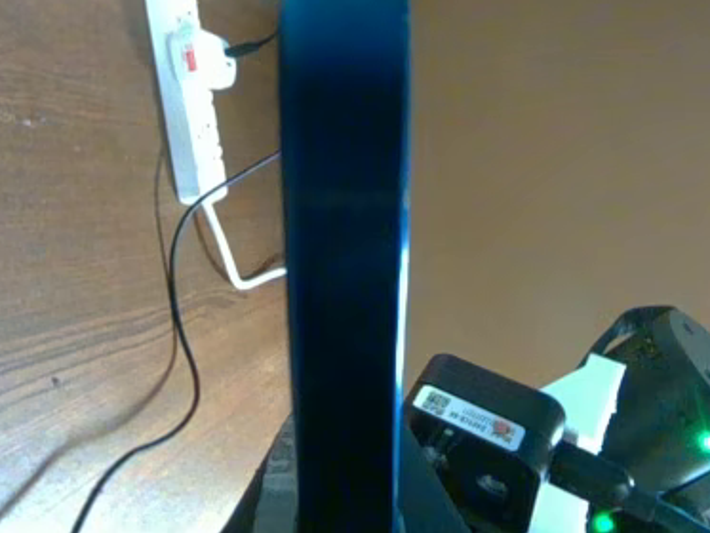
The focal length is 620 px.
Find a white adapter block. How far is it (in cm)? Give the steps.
Pixel: (183, 46)
Edge pixels: (161, 93), (230, 82)
Apparent size = sqrt((230 - 161)^2 + (93 - 82)^2) = 70 px
True size: about 6.3 cm
Distance from the camera = focal length * true size / apparent size = 620 * 6.3 / 70 = 55.8 cm
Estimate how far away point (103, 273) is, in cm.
44.8
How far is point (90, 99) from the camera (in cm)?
46.4
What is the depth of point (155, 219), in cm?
52.1
